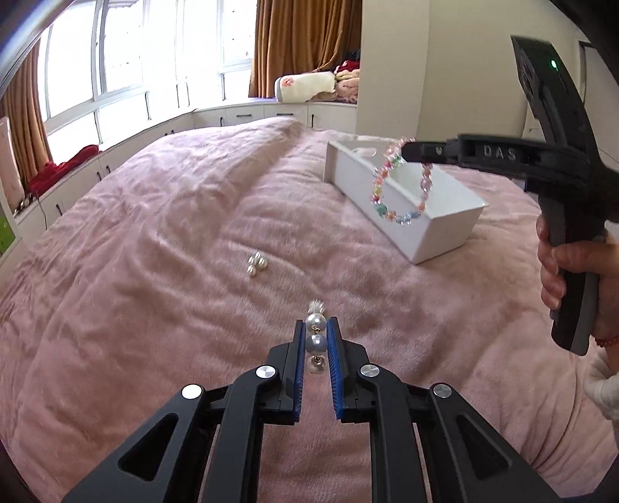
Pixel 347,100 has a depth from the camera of 1433 mm.
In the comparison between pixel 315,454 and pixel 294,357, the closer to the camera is pixel 294,357.
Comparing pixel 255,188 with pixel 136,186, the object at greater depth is pixel 136,186.
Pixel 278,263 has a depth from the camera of 315 mm.
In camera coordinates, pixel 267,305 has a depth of 273 mm.
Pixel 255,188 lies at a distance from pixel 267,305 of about 279 mm.
